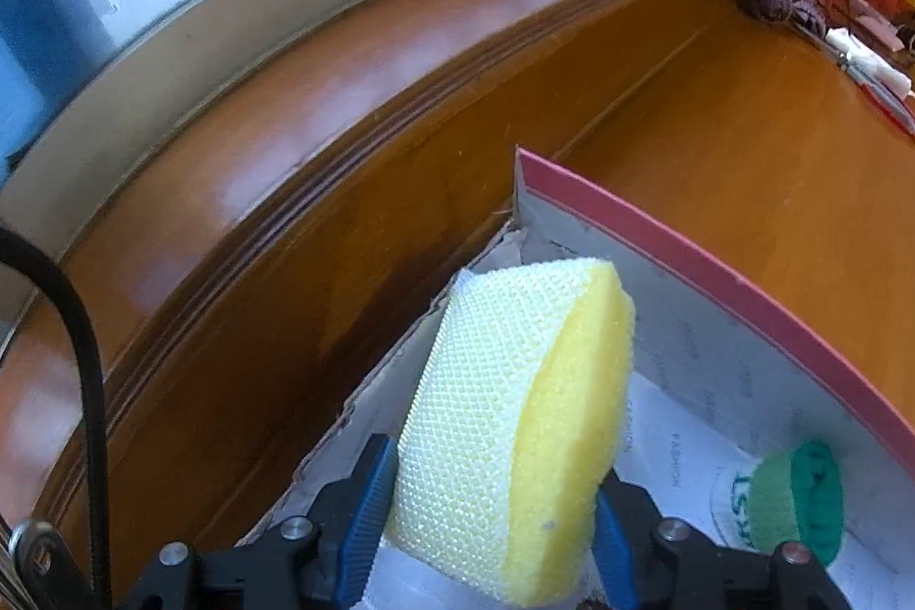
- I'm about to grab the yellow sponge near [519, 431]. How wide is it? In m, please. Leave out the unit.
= 0.051
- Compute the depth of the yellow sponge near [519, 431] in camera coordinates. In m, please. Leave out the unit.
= 0.088
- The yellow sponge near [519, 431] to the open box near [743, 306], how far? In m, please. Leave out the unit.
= 0.070
